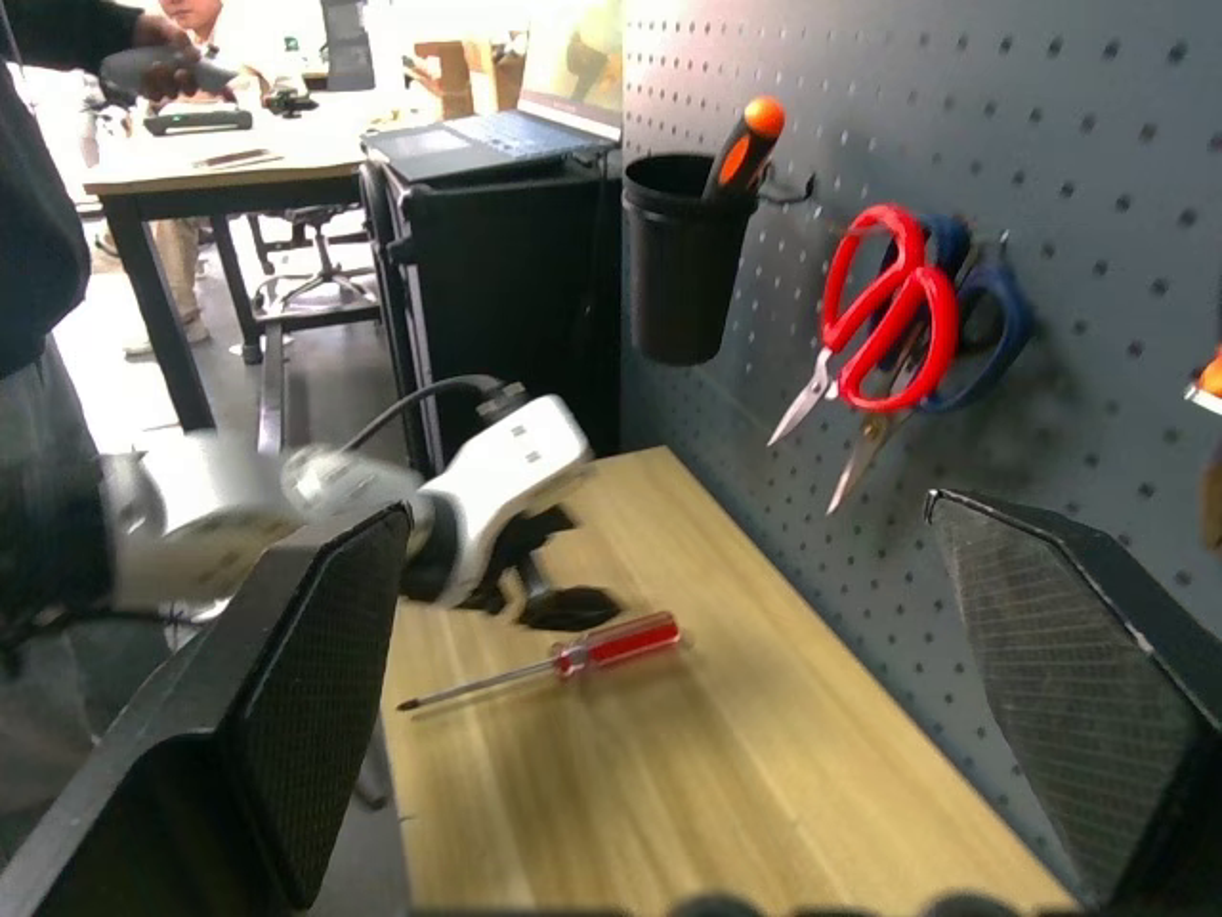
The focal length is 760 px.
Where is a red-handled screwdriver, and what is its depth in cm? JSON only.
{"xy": [736, 172], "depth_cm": 39.3}
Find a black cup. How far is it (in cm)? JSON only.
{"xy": [684, 239], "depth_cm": 42.3}
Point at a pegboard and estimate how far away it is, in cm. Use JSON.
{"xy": [1051, 123], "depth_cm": 28.6}
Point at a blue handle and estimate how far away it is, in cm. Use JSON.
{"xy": [990, 281], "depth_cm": 28.4}
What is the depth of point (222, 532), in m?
0.28
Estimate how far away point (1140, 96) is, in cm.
25.5
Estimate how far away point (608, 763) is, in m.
0.42
